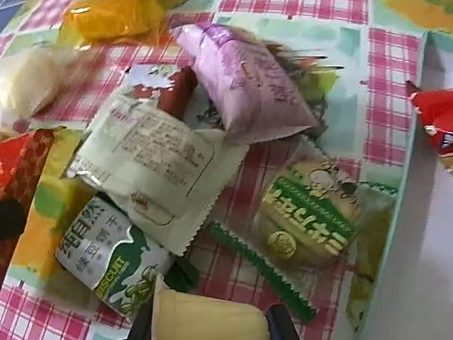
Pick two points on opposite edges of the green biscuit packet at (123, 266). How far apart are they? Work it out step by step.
True size ≈ 3.7 cm
Opposite edges: (100, 297), (147, 236)
Size in the image = √((147 − 100)² + (297 − 236)²) = 77 px
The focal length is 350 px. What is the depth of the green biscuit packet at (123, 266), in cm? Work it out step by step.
Distance from the camera = focal length × true size ÷ size in the image = 350 × 3.7 ÷ 77 = 16.8 cm
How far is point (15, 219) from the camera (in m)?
0.148
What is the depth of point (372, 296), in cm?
13.5
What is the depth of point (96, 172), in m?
0.164
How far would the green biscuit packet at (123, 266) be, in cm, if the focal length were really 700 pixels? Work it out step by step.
Distance from the camera = focal length × true size ÷ size in the image = 700 × 3.7 ÷ 77 = 33.6 cm
